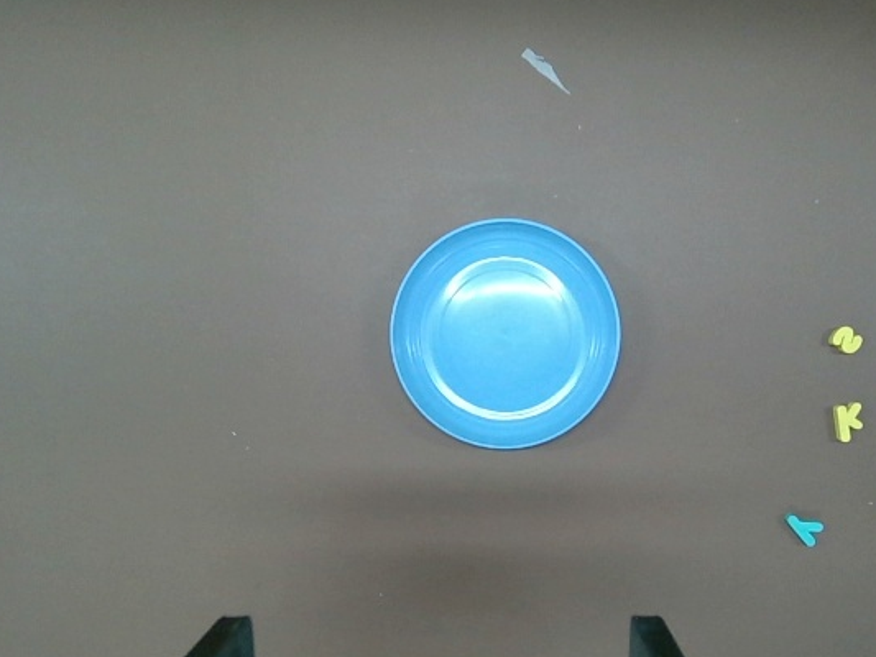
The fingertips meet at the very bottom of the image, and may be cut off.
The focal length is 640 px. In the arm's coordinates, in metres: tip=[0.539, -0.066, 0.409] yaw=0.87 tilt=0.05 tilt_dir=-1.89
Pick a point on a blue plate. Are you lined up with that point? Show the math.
Blue plate: pixel (505, 321)
Spot straight below the gripper: (493, 411)
Gap right in the image ≈ 0.012 m
Gap up in the image ≈ 0.079 m
Image right, in the arm's axes = (cos(yaw), sin(yaw)) = (cos(0.87), sin(0.87)) = (0.645, 0.764)
Image up, in the arm's axes = (-sin(yaw), cos(yaw)) = (-0.764, 0.645)
Move = gap right · image right + gap up · image up = 0.012 · (0.645, 0.764) + 0.079 · (-0.764, 0.645) = (-0.053, 0.060) m
Target = tip + move = (0.539, -0.066) + (-0.053, 0.060) = (0.486, -0.006) m
Length of the move = √((-0.053)² + 0.060²) = 0.080 m
Lined up (within 0.02 m)? 0.080 ≥ 0.02, so no
